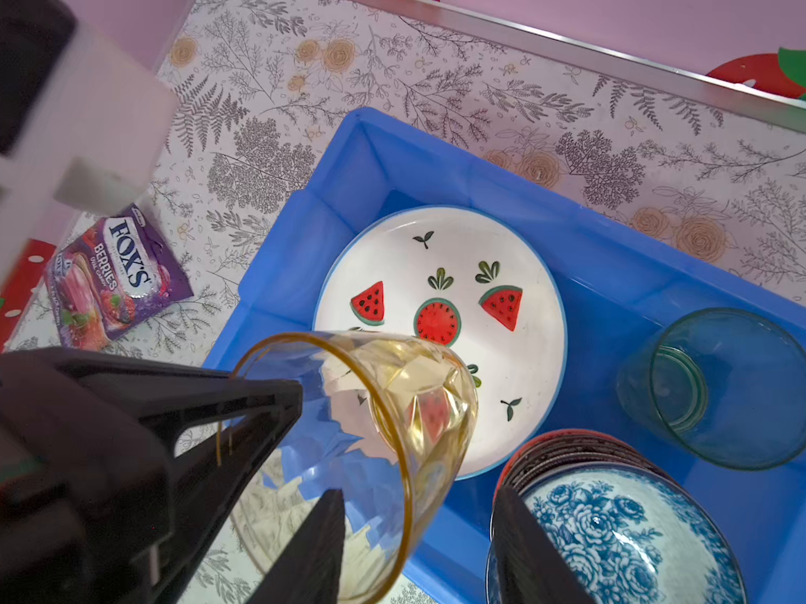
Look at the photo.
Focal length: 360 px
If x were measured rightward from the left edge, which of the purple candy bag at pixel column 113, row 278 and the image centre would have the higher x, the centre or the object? the centre
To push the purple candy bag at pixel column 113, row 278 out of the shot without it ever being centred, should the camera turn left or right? right
